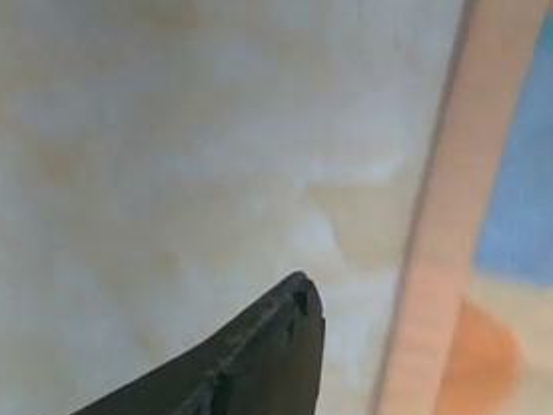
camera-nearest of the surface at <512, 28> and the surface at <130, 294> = The surface at <512, 28>
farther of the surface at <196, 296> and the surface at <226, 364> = The surface at <196, 296>
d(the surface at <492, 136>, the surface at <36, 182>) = 4.1 inches
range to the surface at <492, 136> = 7.9 inches
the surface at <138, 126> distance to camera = 8.0 inches
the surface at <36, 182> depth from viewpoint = 8.3 inches
